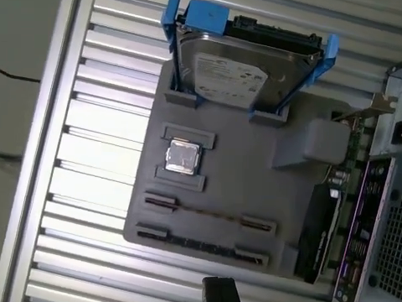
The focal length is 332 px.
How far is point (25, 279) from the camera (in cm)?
37.1
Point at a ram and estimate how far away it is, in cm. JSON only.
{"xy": [203, 246], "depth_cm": 36.3}
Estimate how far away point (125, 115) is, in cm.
37.1
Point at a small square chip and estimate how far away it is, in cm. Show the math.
Position in the image: (183, 157)
Opposite edges: (178, 173), (187, 140)
Size in pixels = sqrt((187 - 178)^2 + (173 - 140)^2) = 34 px
Physical size ≈ 3.6 cm
Distance from the camera = focal length * physical size / size in pixels = 332 * 3.6 / 34 = 35.2 cm
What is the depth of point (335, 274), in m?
0.38
